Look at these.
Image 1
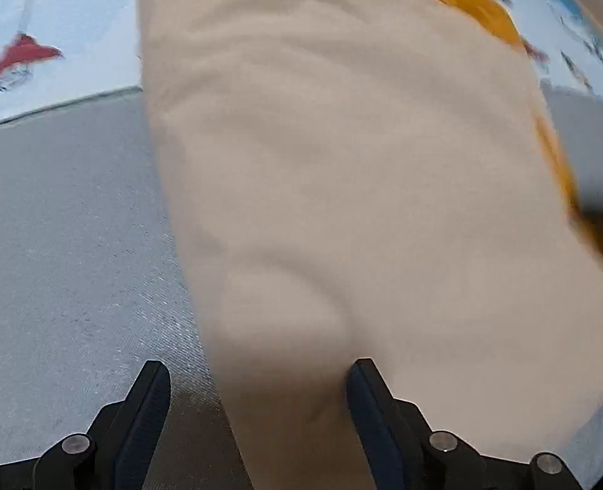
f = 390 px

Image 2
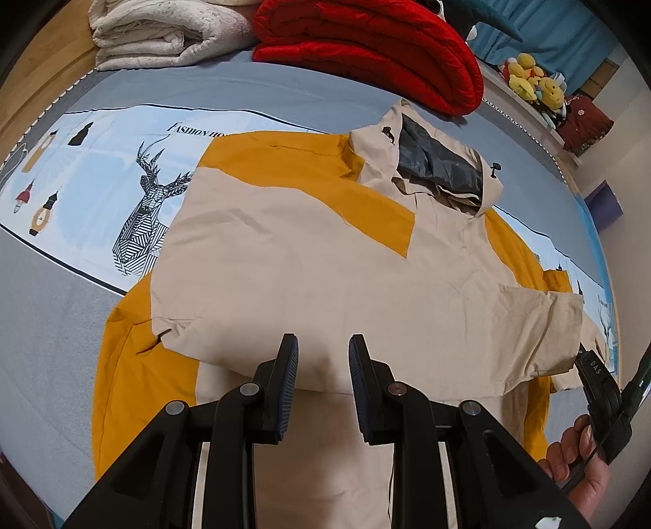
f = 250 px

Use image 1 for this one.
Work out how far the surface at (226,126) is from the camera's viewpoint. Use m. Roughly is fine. 0.14
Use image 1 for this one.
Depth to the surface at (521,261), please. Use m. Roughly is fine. 0.17
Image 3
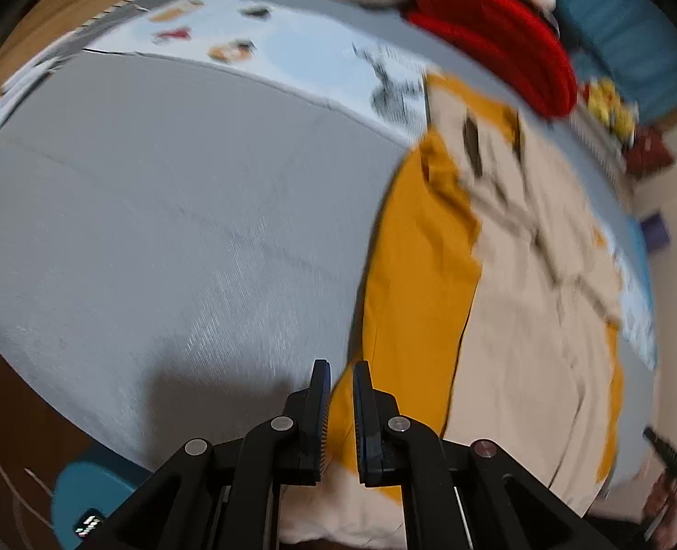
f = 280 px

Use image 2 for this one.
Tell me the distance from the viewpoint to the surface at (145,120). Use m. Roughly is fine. 0.28
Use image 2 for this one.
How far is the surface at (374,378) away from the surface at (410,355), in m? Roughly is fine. 0.17
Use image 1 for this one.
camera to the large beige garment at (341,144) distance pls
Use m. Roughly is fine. 0.15
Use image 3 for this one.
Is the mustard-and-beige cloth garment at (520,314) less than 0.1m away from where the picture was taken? no
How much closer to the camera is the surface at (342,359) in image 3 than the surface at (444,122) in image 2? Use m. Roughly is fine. 0.30
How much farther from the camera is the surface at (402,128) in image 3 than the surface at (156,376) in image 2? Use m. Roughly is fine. 0.12
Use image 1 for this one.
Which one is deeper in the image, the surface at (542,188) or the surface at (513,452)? surface at (542,188)
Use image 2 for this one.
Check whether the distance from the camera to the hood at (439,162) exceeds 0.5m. no
